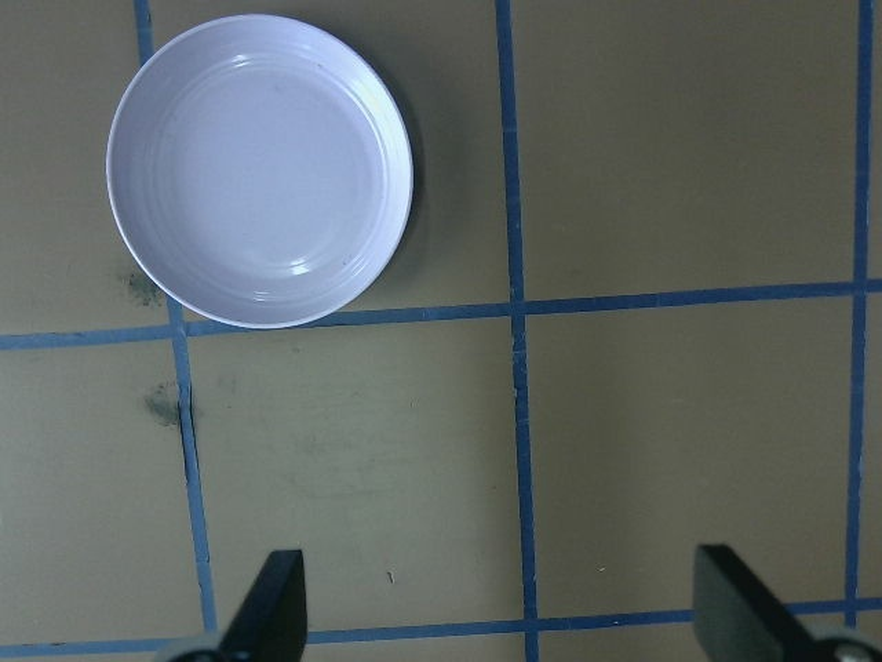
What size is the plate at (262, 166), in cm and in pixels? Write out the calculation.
Actual size: about 19.7 cm
Edge pixels: (150, 61), (371, 282)
Size in pixels = sqrt((371 - 150)^2 + (282 - 61)^2) = 313 px
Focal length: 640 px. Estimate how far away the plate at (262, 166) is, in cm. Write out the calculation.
Depth = focal length * actual size / size in pixels = 640 * 19.7 / 313 = 40.3 cm
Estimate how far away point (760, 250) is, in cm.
44.1
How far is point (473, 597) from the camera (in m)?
0.47
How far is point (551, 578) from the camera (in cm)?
47.0
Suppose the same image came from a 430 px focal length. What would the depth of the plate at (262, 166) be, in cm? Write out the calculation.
Depth = focal length * actual size / size in pixels = 430 * 19.7 / 313 = 27.1 cm
